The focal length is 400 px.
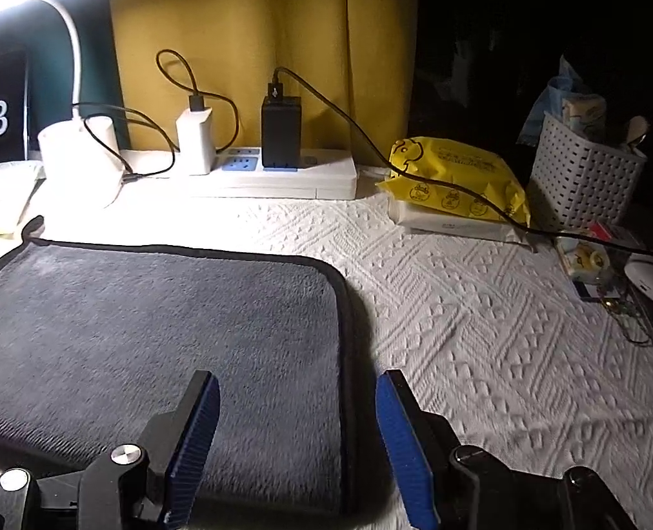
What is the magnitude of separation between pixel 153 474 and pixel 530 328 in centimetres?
28.4

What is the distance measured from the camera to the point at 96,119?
367mm

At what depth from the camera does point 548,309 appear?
11.56 inches

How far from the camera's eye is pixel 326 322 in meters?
0.262

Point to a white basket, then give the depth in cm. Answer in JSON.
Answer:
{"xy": [587, 175], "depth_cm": 32.3}

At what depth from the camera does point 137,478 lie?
0.066m

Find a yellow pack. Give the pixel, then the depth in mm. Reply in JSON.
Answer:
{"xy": [451, 189], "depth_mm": 328}

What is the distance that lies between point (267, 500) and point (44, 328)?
199 mm

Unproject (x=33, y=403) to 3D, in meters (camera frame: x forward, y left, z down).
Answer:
(0.174, 0.168, 0.080)

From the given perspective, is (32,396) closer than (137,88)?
Yes

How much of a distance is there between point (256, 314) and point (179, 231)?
0.430ft

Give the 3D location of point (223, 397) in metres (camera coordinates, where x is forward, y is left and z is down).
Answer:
(0.207, 0.056, 0.074)

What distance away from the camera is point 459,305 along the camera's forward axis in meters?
0.291

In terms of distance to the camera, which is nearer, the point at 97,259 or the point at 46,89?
the point at 97,259

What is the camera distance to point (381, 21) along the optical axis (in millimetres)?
331

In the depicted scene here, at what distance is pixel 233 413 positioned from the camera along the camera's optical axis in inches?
7.80

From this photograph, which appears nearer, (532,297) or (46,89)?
(532,297)

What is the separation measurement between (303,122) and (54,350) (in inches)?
13.37

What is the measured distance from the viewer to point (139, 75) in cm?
38.3
